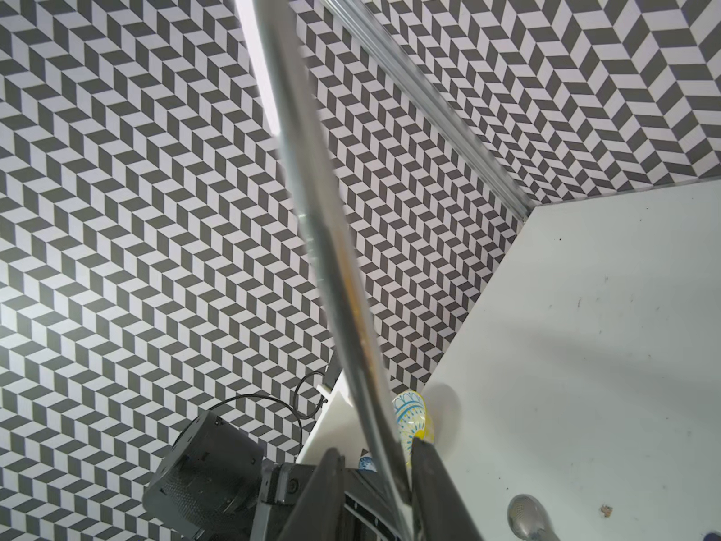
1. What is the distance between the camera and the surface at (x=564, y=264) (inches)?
approx. 18.5 inches
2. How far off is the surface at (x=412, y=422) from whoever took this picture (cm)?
approx. 46.0 centimetres
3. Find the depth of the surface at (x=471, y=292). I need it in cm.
approx. 66.7 centimetres
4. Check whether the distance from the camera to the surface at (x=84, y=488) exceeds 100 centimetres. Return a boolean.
false
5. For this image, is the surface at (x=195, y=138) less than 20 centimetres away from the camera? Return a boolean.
false
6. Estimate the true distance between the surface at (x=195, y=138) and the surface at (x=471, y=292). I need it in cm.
approx. 58.8 centimetres
